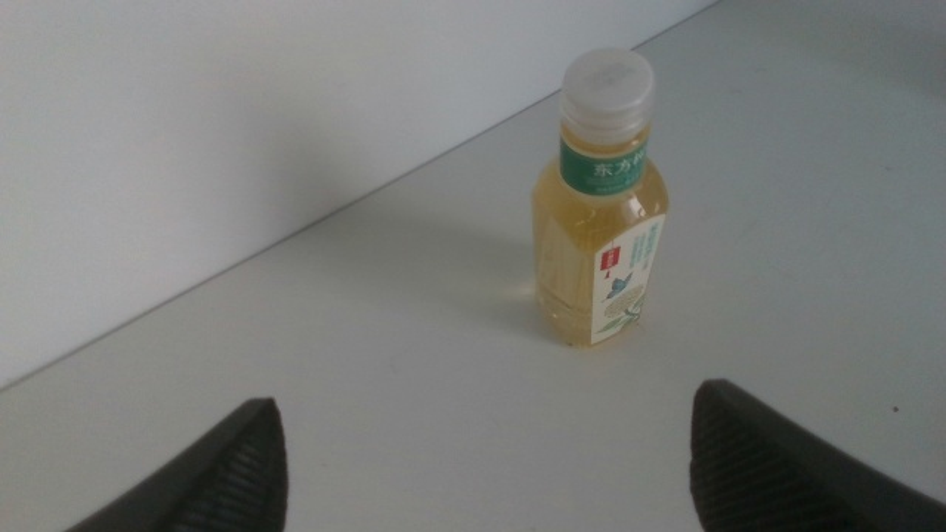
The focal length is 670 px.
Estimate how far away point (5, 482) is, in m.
0.436
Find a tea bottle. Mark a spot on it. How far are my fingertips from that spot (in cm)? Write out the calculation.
Where the fingertips would meet: pixel (494, 439), depth ~ 11.9 cm
Tea bottle: pixel (602, 203), depth ~ 32.5 cm
Forward = object depth - fingertip depth = 32.5 - 11.9 = 20.6 cm
Right of the fingertips ~ 5.9 cm
Down from the fingertips ~ -6.1 cm
Total distance = sqrt(forward**2 + right**2 + down**2) = sqrt(20.6**2 + 5.9**2 + (-6.1)**2) = 22.3 cm
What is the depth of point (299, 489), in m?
0.413
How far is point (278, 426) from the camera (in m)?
0.116
